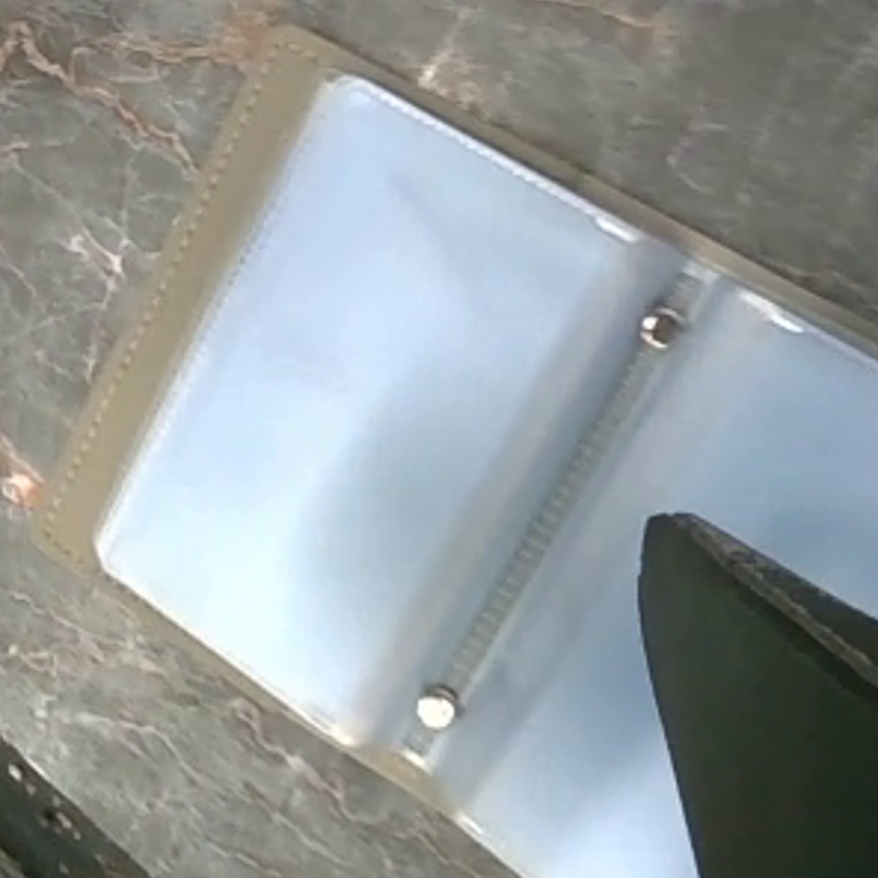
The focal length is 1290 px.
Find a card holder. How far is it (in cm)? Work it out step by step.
Position in the image: (449, 369)
Edges: (458, 820), (750, 264)
Apparent size = sqrt((750 - 458)^2 + (820 - 264)^2) = 628 px
True size: about 10.1 cm
Distance = focal length * true size / apparent size = 1290 * 10.1 / 628 = 20.7 cm
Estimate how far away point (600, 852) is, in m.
0.202
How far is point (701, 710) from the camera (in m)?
0.127
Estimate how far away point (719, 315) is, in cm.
19.6
